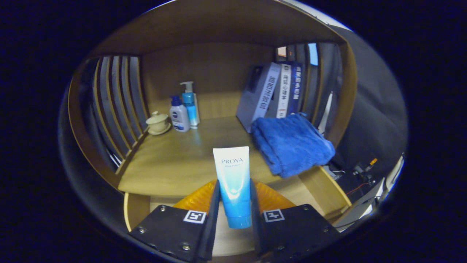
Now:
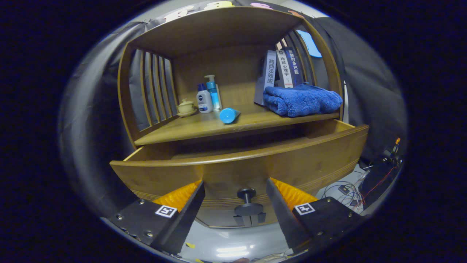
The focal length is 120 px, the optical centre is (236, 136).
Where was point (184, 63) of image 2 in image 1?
[156, 61]
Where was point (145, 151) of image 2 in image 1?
[131, 198]
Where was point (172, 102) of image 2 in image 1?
[141, 115]
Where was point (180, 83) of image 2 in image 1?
[149, 86]
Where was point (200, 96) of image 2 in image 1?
[174, 113]
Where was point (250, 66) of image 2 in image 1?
[238, 71]
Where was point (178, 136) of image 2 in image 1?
[169, 195]
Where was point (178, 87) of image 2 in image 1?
[147, 91]
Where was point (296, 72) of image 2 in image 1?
[295, 97]
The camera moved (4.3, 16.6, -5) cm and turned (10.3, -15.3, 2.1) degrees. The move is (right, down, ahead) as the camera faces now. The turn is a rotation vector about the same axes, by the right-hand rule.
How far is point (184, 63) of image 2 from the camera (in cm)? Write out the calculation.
Same point in image 1: (156, 61)
Lens distortion: too large to triangulate
Depth: about 43.9 cm
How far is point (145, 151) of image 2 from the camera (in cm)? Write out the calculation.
Same point in image 1: (131, 198)
Lens distortion: too large to triangulate
Depth: about 24.0 cm
